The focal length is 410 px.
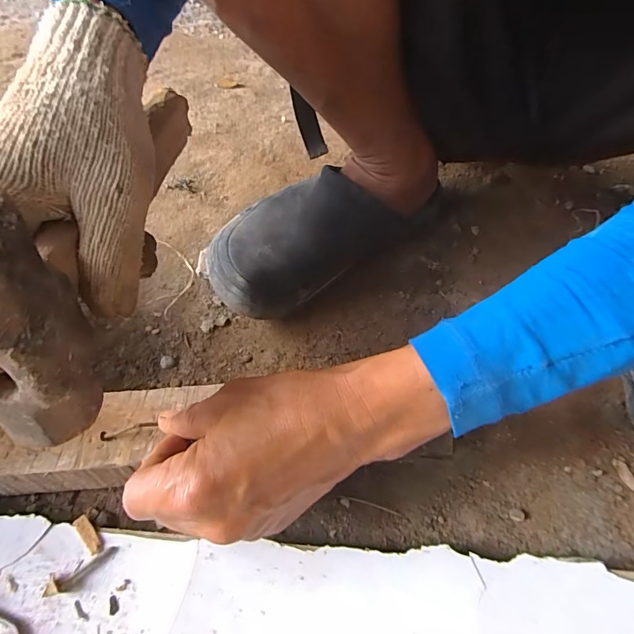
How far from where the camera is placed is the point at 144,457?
25.6 centimetres

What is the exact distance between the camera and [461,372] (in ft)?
0.63

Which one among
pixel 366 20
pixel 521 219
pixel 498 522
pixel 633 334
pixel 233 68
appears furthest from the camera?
pixel 233 68

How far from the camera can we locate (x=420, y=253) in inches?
16.52

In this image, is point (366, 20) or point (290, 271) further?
point (290, 271)

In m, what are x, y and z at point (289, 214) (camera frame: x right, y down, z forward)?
(-0.025, -0.093, 0.372)

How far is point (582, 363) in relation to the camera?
187mm

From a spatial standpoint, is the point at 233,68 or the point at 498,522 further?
the point at 233,68

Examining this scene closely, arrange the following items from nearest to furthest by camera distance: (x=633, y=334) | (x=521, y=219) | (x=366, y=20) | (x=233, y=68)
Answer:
1. (x=633, y=334)
2. (x=366, y=20)
3. (x=521, y=219)
4. (x=233, y=68)

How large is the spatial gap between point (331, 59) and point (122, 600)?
0.34 m

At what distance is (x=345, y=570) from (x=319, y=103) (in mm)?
303

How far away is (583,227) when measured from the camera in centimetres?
46.8

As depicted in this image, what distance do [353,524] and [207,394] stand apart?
0.13 metres

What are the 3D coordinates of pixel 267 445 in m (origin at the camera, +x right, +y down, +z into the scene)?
(-0.024, 0.061, 0.195)

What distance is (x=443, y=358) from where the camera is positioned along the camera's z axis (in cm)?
19.7

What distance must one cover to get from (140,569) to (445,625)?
6.87 inches

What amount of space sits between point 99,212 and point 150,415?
0.14 meters

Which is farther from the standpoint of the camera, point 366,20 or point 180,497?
point 366,20

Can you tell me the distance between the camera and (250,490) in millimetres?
192

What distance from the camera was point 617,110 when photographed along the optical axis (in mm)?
281

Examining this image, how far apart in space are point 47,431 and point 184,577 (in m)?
0.12

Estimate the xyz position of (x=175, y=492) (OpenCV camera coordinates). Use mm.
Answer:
(-64, 80, 187)

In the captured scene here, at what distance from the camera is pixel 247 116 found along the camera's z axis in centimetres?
57.7
